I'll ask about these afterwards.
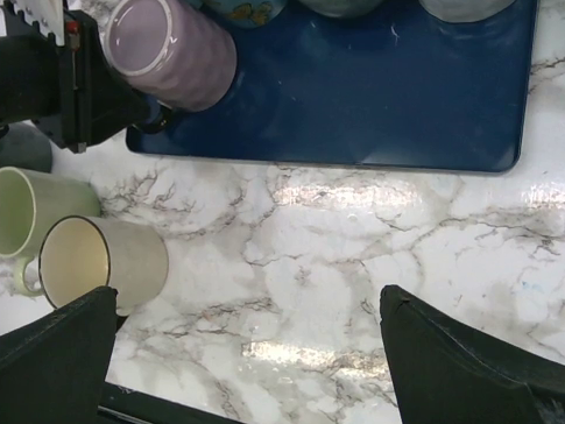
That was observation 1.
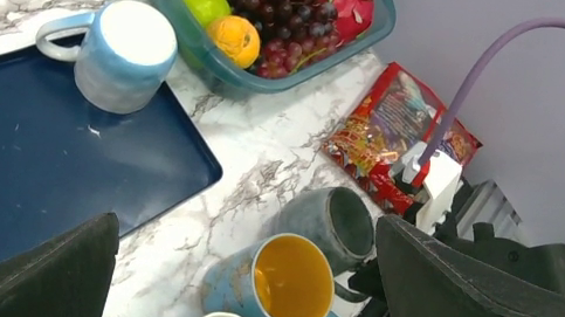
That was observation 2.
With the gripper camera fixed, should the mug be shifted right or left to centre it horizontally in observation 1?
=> Right.
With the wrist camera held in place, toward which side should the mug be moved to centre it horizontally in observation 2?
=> Right.
